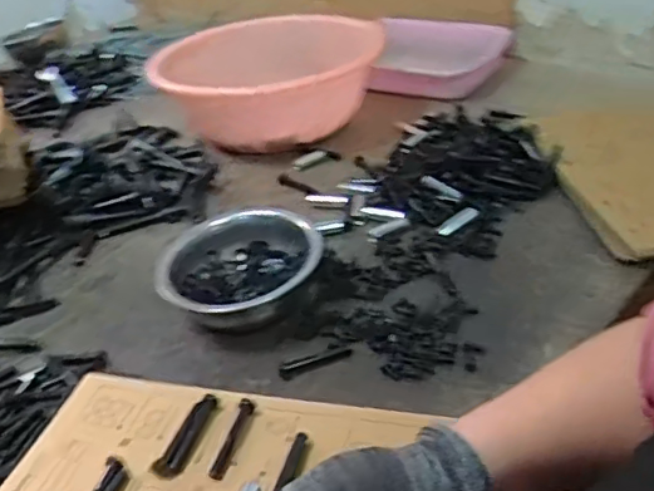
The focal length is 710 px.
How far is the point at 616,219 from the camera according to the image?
0.826 metres

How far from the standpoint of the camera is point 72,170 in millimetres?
1036

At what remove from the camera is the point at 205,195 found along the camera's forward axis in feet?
3.348

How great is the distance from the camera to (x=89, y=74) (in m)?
1.508

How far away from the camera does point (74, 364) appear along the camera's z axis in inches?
29.24

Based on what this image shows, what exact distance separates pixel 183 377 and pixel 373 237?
294 mm

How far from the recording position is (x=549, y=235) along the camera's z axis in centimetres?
85.6

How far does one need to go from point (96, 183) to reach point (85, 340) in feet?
1.126

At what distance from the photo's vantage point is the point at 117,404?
0.647 m

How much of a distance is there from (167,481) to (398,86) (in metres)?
0.910

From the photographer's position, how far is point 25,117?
1383 millimetres

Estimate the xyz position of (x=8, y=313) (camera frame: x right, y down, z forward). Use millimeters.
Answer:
(-375, 80, 832)

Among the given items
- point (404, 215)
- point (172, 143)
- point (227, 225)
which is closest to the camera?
point (227, 225)

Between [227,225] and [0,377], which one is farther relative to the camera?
[227,225]

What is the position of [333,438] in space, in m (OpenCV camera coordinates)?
(0.005, 0.159, 0.581)

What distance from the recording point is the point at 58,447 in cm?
61.1

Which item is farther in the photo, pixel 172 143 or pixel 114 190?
pixel 172 143

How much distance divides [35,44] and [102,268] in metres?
0.998

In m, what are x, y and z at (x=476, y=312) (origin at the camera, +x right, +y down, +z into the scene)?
(0.159, 0.071, 0.752)

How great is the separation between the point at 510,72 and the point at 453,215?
60.2cm

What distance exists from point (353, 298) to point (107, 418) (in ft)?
0.959

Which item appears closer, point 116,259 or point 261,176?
point 116,259

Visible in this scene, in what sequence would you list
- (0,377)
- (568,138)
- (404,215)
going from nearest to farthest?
(0,377) → (404,215) → (568,138)
